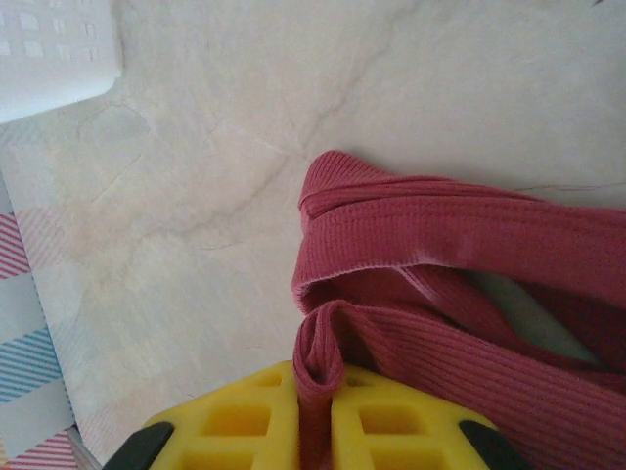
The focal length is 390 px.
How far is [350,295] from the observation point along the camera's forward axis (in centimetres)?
12.4

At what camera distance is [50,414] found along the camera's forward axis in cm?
58.6

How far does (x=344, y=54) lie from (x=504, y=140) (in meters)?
0.059

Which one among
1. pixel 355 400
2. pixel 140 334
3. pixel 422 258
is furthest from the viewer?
pixel 140 334

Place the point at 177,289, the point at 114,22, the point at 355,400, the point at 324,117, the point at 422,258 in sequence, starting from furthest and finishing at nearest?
the point at 177,289 > the point at 114,22 > the point at 324,117 > the point at 422,258 > the point at 355,400

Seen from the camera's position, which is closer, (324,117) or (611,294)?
(611,294)

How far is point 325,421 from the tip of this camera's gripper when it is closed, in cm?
2.0

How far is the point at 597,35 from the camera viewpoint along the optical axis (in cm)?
8.6

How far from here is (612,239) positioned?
0.083 metres

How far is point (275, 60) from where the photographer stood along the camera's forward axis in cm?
14.6

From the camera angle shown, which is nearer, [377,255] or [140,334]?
[377,255]

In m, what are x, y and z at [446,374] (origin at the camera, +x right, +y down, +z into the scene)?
(0.031, 0.031, 0.085)

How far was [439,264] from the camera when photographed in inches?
3.97

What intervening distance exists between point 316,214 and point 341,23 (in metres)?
0.063

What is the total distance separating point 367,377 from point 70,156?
12.29 inches

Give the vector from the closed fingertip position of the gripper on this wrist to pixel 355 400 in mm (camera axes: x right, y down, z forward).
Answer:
(7, -5, -23)

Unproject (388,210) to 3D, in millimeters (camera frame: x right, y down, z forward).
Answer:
(22, -7, 106)

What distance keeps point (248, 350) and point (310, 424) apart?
0.143 metres

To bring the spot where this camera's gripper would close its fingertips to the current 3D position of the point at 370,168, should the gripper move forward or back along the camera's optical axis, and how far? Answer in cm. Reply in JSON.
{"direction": "forward", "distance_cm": 3.5}

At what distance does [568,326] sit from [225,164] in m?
0.147

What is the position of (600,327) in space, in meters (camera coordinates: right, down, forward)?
(0.074, 0.023, 0.097)

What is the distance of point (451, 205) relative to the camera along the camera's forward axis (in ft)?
0.322

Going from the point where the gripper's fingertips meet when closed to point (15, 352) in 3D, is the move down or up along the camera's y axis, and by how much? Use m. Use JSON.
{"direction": "down", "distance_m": 0.131}

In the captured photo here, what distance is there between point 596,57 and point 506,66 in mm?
19

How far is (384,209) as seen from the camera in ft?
0.349

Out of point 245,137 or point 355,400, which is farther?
point 245,137

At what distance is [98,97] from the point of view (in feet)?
0.808
